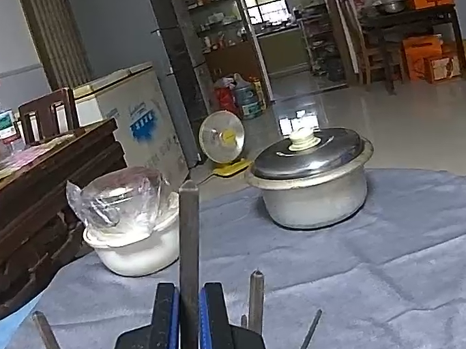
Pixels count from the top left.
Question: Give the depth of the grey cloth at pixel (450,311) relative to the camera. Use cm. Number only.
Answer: 36.5

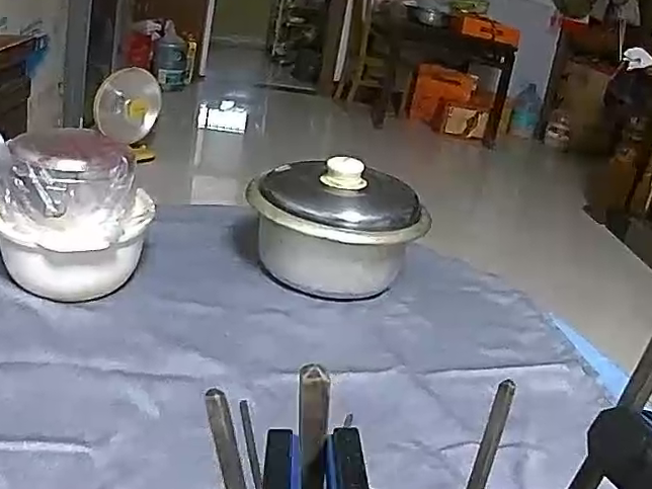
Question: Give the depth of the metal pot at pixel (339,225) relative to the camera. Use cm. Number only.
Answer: 65.7

